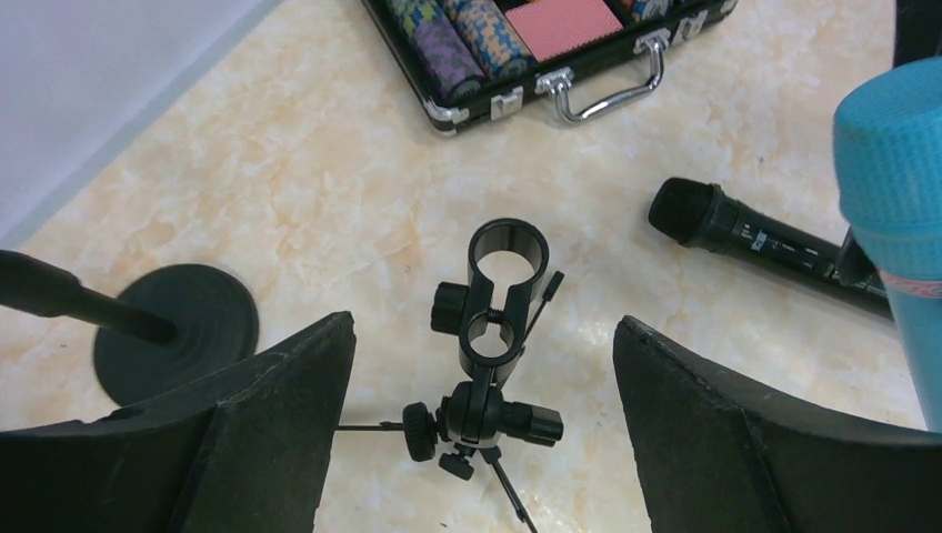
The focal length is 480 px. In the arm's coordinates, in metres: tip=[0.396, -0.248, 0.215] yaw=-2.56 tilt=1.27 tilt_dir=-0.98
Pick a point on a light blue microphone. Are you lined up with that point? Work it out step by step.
Light blue microphone: pixel (888, 117)
Where the gripper would land, going straight down: (479, 334)
Error right in the picture: about 0.119 m
Error up in the picture: about 0.051 m
Picture right, in the arm's axes = (cos(yaw), sin(yaw)) = (cos(-2.56), sin(-2.56)) = (-0.836, -0.549)
Picture up, in the arm's axes = (-sin(yaw), cos(yaw)) = (0.549, -0.836)
Move = error right * picture right + error up * picture up = 0.119 * (-0.836, -0.549) + 0.051 * (0.549, -0.836) = (-0.071, -0.108) m
Goal = tip + move = (0.396, -0.248) + (-0.071, -0.108) = (0.325, -0.356) m
Length of the move = sqrt((-0.071)^2 + (-0.108)^2) = 0.129 m
Lined up (within 0.02 m)? 0.129 >= 0.02, so no
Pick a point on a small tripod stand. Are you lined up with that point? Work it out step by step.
Small tripod stand: pixel (469, 422)
Where the gripper would land, going straight down: (479, 334)
Error right in the picture: about -0.003 m
Error up in the picture: about -0.028 m
Picture right, in the arm's axes = (cos(yaw), sin(yaw)) = (cos(-2.56), sin(-2.56)) = (-0.836, -0.549)
Picture up, in the arm's axes = (-sin(yaw), cos(yaw)) = (0.549, -0.836)
Move = error right * picture right + error up * picture up = -0.003 * (-0.836, -0.549) + (-0.028) * (0.549, -0.836) = (-0.013, 0.025) m
Goal = tip + move = (0.396, -0.248) + (-0.013, 0.025) = (0.383, -0.223) m
Length of the move = sqrt((-0.013)^2 + 0.025^2) = 0.028 m
Lined up (within 0.02 m)? 0.028 >= 0.02, so no
